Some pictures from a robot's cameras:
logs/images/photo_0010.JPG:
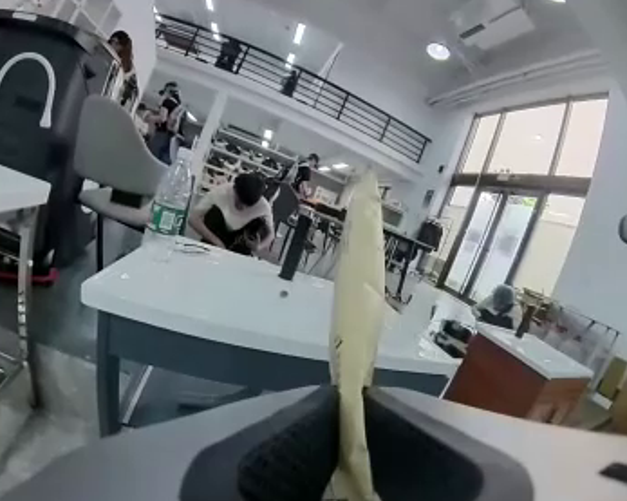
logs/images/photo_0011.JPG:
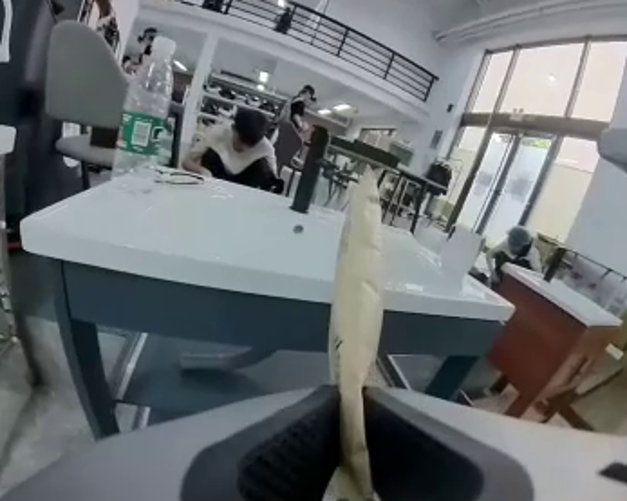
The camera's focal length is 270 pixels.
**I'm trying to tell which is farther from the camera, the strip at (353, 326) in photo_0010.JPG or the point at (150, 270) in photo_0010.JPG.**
point at (150, 270) in photo_0010.JPG

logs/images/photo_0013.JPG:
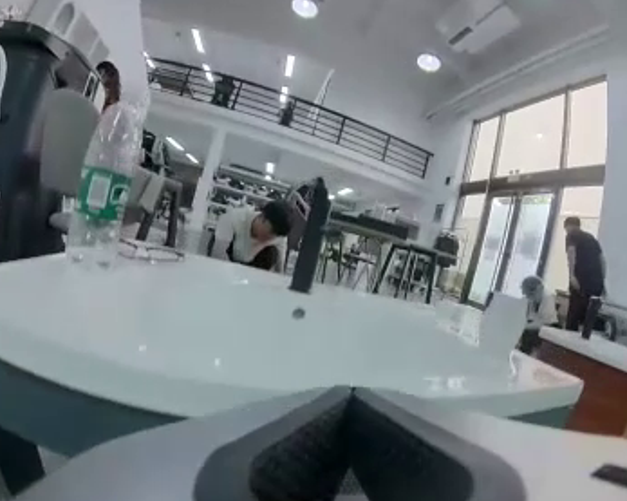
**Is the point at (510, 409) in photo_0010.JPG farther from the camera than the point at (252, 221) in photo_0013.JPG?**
No

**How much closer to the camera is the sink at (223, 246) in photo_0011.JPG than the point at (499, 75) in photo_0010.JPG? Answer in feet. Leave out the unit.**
12.9

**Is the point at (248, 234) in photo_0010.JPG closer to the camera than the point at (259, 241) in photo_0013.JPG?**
No

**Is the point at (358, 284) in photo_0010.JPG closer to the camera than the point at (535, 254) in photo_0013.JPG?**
Yes

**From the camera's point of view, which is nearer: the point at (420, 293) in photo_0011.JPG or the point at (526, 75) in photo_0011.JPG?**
point at (420, 293) in photo_0011.JPG

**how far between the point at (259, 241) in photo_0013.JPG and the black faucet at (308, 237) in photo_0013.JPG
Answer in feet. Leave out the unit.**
4.0

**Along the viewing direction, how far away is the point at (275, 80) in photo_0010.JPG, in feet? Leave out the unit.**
19.1

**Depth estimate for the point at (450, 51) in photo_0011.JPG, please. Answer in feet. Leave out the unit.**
17.7

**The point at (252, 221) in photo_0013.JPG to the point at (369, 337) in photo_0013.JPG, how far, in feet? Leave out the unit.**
4.6

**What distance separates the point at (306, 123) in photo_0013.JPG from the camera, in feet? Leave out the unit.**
20.1

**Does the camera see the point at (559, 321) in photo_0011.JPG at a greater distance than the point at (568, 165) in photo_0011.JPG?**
No

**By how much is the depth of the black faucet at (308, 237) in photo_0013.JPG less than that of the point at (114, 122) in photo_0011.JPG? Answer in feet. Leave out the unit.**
0.6

